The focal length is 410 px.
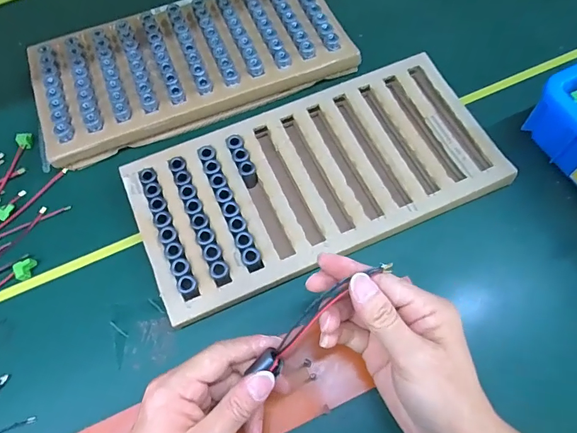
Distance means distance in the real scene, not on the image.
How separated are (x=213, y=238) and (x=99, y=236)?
0.136 m

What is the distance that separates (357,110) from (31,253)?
370 mm

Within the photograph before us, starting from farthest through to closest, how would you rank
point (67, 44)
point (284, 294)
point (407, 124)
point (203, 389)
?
point (67, 44)
point (407, 124)
point (284, 294)
point (203, 389)

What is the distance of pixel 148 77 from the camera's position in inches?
18.41

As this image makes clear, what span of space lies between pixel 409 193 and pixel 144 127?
289 mm

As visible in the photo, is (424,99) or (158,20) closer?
(424,99)

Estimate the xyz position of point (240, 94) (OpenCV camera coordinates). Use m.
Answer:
(-0.053, -0.137, 0.457)

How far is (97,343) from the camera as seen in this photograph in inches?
14.88

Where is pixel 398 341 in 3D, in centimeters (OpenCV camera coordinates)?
(7.2, 8.2, 26.7)

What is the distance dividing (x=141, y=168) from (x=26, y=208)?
5.33 inches

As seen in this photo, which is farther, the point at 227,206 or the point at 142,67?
the point at 142,67

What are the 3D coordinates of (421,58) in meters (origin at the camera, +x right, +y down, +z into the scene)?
(0.152, -0.181, 0.466)

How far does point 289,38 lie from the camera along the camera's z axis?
483mm

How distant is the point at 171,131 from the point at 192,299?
203 mm

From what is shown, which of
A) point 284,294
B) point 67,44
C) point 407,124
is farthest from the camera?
point 67,44

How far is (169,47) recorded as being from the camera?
1.603ft

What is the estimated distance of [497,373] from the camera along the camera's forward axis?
20.20 inches

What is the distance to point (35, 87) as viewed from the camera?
1.524 ft

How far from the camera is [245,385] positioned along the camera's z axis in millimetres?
289

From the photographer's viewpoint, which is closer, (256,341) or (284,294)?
(256,341)

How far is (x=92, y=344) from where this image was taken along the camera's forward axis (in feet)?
1.241

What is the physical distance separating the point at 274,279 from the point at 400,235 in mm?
134

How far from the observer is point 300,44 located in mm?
470
